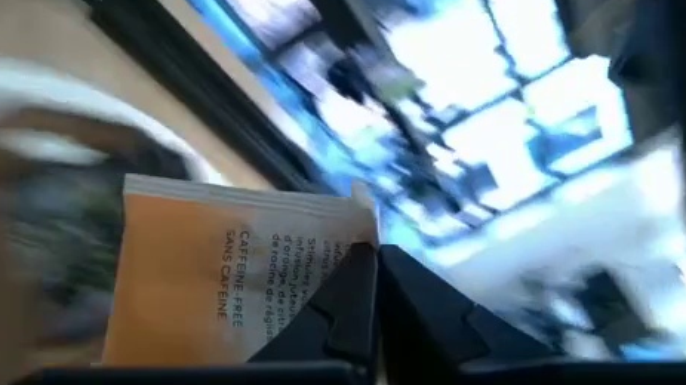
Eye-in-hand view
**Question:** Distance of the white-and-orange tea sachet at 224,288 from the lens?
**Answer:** 10.7 cm

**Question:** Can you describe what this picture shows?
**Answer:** A dark gripper is at an orange and white caffeine-free sachet, with a blurred, tilted room and bright windows behind it.

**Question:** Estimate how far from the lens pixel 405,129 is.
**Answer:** 370.2 cm

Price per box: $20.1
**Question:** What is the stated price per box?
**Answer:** The stated price is $20.1 per box.

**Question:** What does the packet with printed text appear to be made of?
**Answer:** It appears to be made of paper or a thin paper-like wrapping.

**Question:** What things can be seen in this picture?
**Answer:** A packet, dark gripper fingers, bright windows, a blurry round white-rimmed object

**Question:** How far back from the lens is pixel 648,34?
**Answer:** 9.6 cm

